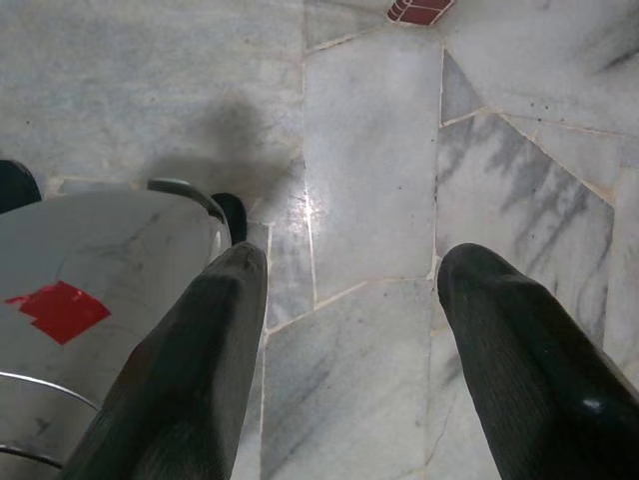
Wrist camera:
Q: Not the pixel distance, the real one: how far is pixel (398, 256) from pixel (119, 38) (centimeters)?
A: 52.4 cm
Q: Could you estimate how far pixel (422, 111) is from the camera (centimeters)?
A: 63.6 cm
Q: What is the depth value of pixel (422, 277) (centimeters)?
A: 67.3 cm
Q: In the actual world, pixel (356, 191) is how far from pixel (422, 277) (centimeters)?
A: 18.1 cm
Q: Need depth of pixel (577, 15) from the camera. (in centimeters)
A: 64.3 cm
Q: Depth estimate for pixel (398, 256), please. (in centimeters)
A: 66.4 cm
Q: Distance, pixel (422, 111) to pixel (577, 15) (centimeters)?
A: 29.4 cm
